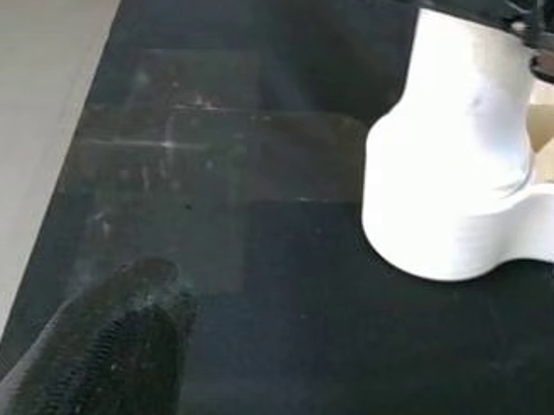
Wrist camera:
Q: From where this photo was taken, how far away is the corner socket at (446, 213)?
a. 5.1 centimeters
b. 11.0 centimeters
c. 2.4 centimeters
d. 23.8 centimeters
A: d. 23.8 centimeters
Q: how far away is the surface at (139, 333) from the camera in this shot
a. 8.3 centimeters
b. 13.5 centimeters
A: a. 8.3 centimeters
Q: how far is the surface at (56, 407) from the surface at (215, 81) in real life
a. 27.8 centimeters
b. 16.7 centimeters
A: a. 27.8 centimeters
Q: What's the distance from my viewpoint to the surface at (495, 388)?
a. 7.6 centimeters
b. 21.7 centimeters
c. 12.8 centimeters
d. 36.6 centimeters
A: b. 21.7 centimeters
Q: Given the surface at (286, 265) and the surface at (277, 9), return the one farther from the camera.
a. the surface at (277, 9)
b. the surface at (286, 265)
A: a. the surface at (277, 9)
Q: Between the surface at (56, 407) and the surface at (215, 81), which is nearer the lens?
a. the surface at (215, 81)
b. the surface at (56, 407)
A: b. the surface at (56, 407)
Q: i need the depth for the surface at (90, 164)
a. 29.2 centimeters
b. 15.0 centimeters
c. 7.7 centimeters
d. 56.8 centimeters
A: a. 29.2 centimeters
